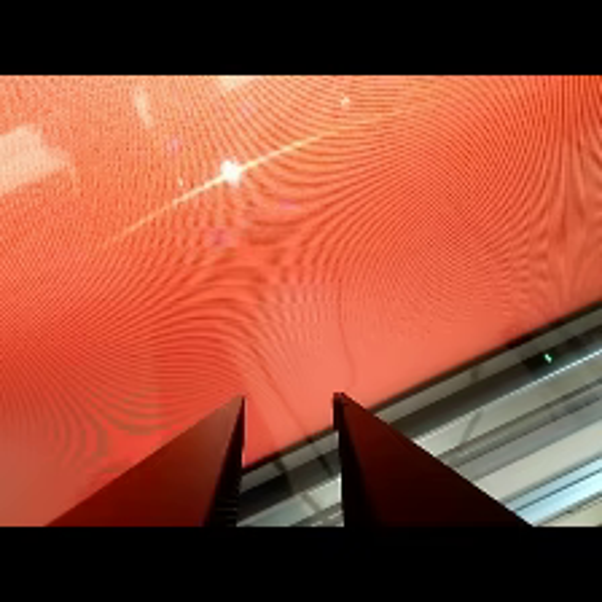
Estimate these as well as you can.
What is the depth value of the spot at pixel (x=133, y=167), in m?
0.190 metres

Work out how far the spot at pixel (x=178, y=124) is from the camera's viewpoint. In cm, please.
18.5 centimetres

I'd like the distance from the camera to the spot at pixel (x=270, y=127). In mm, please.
195 millimetres

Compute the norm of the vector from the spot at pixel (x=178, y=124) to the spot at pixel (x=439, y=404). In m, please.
0.210 metres

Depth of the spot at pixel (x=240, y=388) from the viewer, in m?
0.275 metres

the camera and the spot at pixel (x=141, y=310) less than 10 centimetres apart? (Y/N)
N

